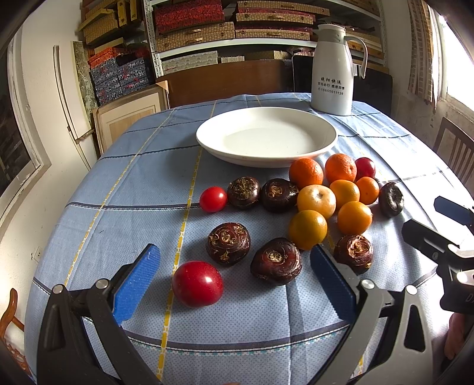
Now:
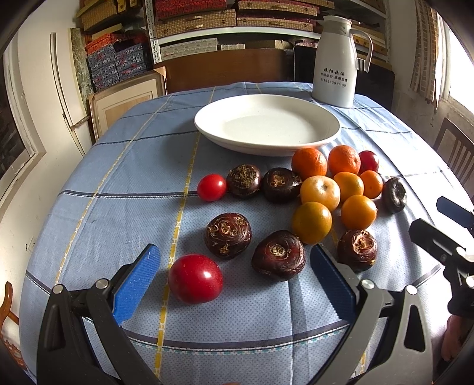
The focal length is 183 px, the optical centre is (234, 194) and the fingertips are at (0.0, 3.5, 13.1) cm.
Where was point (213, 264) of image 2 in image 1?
[214, 270]
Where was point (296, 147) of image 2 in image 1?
[294, 158]
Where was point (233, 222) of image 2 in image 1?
[232, 231]
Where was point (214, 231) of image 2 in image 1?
[215, 239]
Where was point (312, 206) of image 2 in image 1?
[308, 214]
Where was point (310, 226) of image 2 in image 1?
[305, 233]
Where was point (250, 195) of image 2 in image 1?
[249, 205]
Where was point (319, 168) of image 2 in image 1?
[315, 178]
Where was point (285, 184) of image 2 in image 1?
[282, 194]
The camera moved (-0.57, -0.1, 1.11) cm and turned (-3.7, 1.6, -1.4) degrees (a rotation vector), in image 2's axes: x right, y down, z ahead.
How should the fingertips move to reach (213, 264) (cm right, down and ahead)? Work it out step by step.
In image 1: (214, 270)
Lens distortion: small
Without the rotation = (214, 270) rotated by (3.7, -1.6, 1.4) degrees = (208, 256)
Disparity in y = 256 − 264 = -8 px, too small to triangulate
Depth by eye ≈ 12.3 cm
Right of the camera ≈ -1.5 cm
Down from the camera ≈ 5.0 cm
From the fingertips = (right, down, depth) − fingertips = (-1.5, 5.0, 12.3) − (0.0, 3.5, 13.1) = (-1.5, 1.5, -0.8) cm
Between the fingers? maybe
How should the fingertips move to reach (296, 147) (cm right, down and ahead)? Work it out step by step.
In image 1: (294, 158)
Lens distortion: small
Without the rotation = (294, 158) rotated by (3.7, -1.6, 1.4) degrees = (290, 147)
Disparity in x = 290 − 296 = -6 px, too small to triangulate
Depth by eye ≈ 20.1 cm
Right of the camera ≈ 7.3 cm
Down from the camera ≈ -5.6 cm
From the fingertips = (right, down, depth) − fingertips = (7.3, -5.6, 20.1) − (0.0, 3.5, 13.1) = (7.3, -9.1, 7.0) cm
Between the fingers? no
